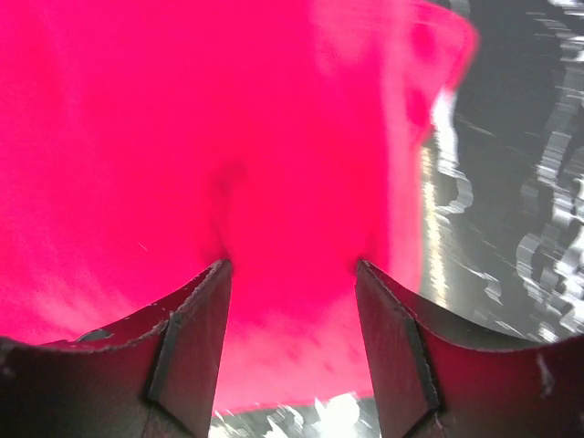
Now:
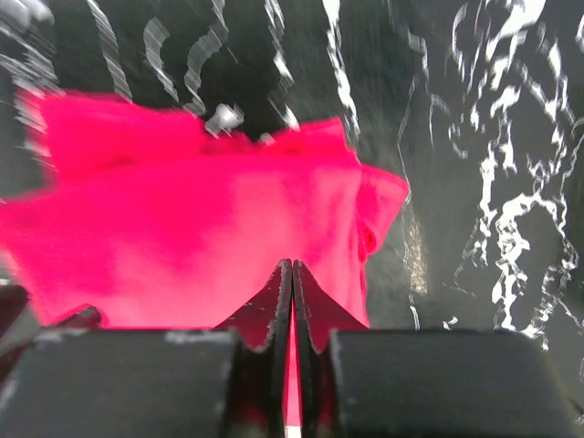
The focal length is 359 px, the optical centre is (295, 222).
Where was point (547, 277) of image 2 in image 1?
out of view
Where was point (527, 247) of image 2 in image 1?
out of view
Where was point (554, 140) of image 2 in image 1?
out of view
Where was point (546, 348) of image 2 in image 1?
on the gripper
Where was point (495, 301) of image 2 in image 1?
out of view
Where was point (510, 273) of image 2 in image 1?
out of view
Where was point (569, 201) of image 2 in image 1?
out of view
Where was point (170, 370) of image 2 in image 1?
on the gripper
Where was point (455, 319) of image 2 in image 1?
out of view
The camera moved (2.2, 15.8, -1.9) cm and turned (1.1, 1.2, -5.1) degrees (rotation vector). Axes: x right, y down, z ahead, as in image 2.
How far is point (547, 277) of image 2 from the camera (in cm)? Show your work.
In image 1: out of view, so can't triangulate
Estimated depth ≈ 27.9 cm
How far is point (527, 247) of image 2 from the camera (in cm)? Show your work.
In image 1: out of view, so can't triangulate
Estimated depth ≈ 27.0 cm
